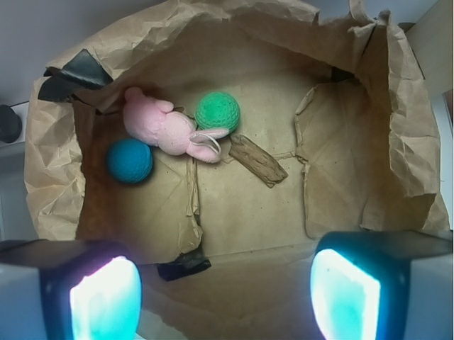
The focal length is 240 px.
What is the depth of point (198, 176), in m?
0.227
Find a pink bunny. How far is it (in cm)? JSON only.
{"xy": [164, 130], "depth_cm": 19.2}
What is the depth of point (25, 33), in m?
0.167
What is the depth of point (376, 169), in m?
0.208
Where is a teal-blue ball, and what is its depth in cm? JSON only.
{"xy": [131, 160], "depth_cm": 19.9}
